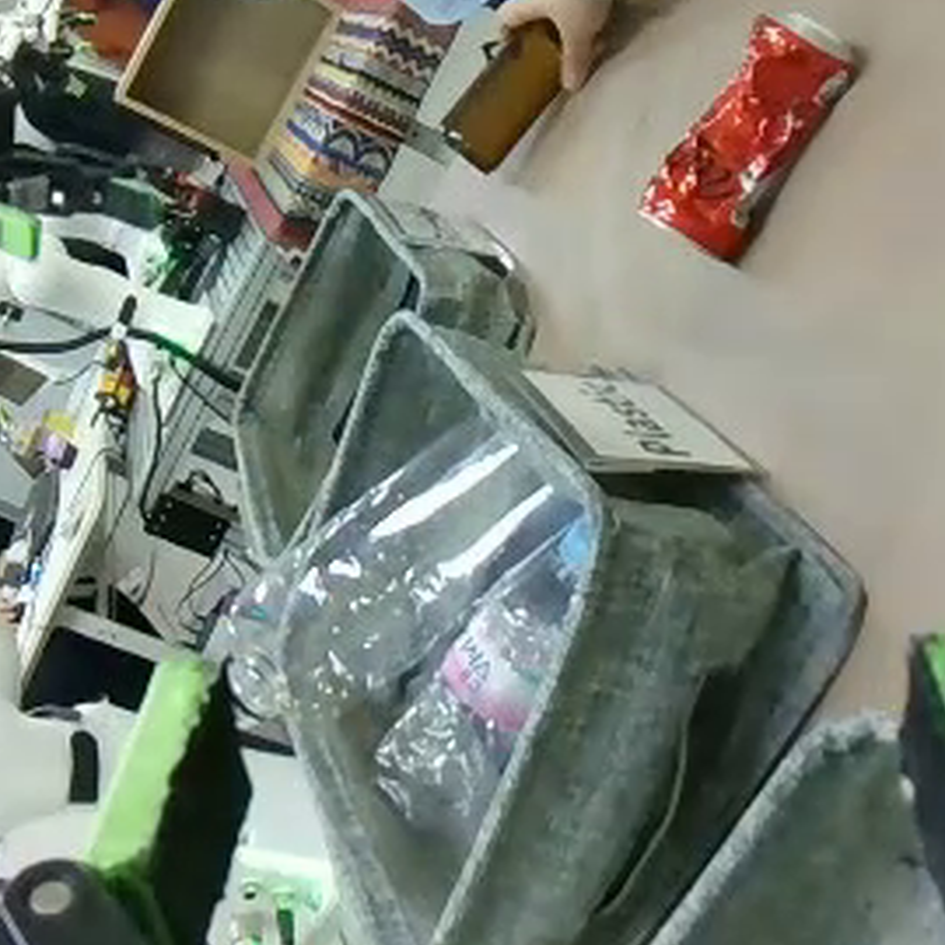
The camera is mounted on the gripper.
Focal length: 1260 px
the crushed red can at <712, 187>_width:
4.8cm.
